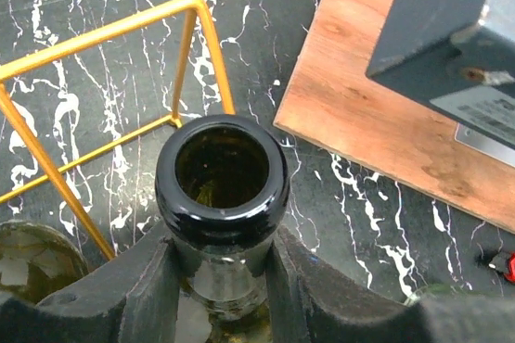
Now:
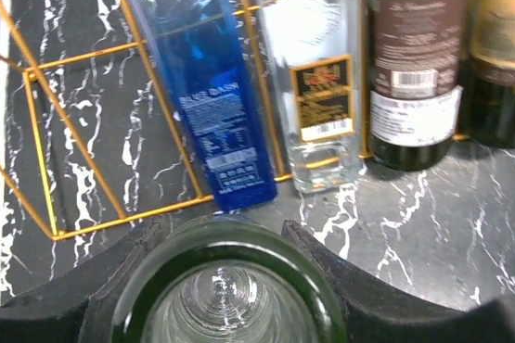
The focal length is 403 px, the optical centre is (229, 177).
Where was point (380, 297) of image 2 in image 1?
on the gripper
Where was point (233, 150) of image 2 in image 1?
out of view
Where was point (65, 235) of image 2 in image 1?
out of view
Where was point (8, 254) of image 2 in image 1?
out of view
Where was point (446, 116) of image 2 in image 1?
out of view
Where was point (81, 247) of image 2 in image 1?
out of view
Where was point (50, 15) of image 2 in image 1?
out of view
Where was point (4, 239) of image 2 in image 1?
out of view
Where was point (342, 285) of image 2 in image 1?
on the gripper
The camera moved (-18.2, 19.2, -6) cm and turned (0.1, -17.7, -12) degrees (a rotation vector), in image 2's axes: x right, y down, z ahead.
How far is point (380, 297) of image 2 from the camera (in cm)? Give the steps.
In image 1: it moves with the camera, so can't triangulate
Depth ≈ 7.6 cm
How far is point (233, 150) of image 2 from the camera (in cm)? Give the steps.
In image 1: out of view, so can't triangulate
Depth ≈ 33.0 cm
